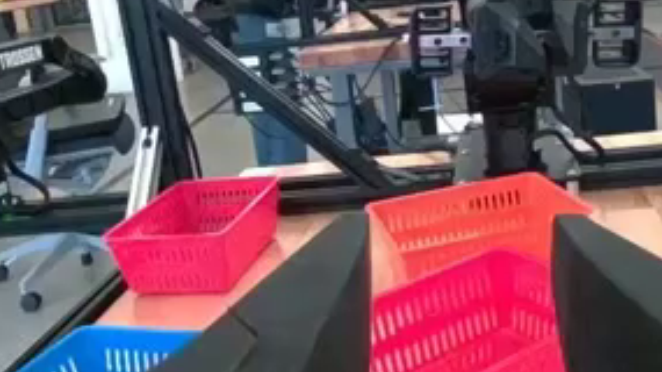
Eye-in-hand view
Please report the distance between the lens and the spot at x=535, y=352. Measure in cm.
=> 38.1
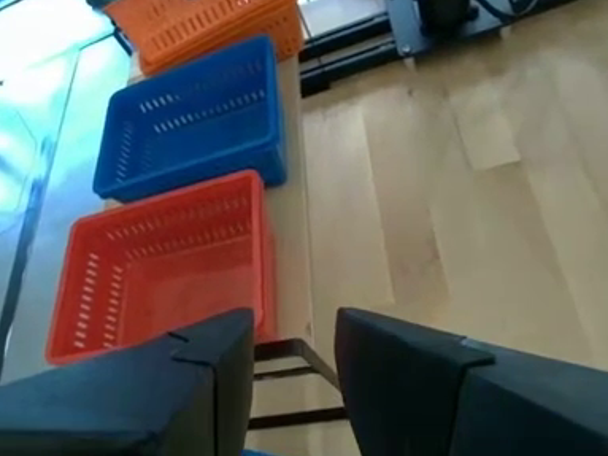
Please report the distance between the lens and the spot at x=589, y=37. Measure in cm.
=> 58.4
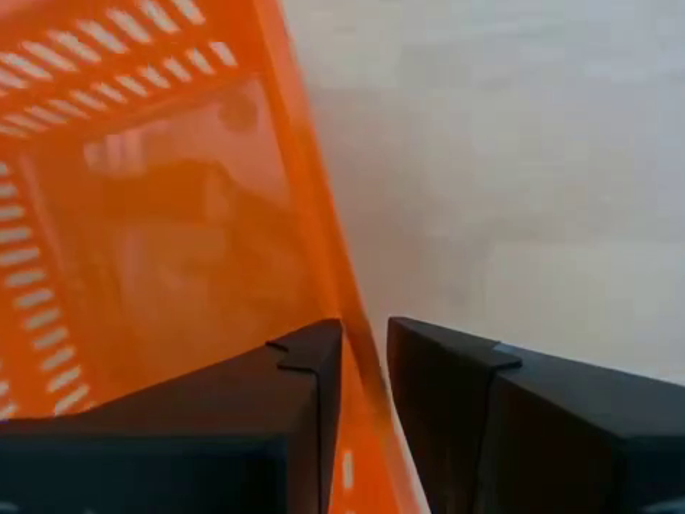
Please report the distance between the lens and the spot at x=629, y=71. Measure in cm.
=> 14.7
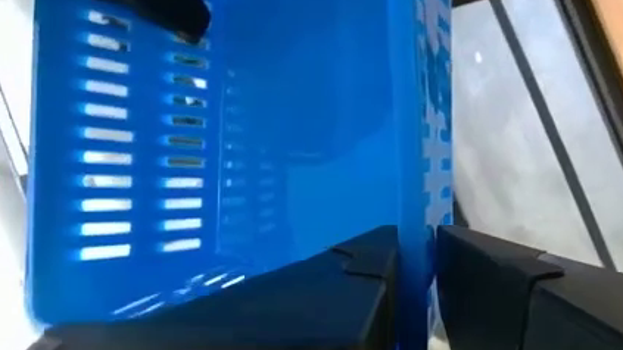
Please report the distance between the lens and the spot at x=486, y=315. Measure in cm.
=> 6.8
